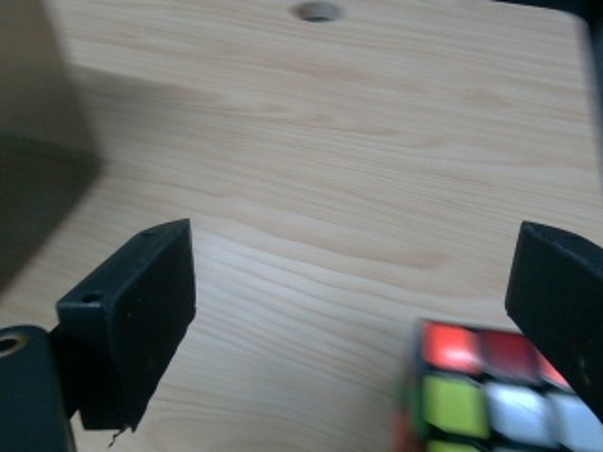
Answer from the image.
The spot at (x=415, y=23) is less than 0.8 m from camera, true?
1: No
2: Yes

2

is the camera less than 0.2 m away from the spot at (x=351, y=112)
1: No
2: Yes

1

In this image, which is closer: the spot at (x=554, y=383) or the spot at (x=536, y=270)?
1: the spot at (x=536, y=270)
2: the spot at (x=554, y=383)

1

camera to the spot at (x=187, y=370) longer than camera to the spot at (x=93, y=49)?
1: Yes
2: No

2

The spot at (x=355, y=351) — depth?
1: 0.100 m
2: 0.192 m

2

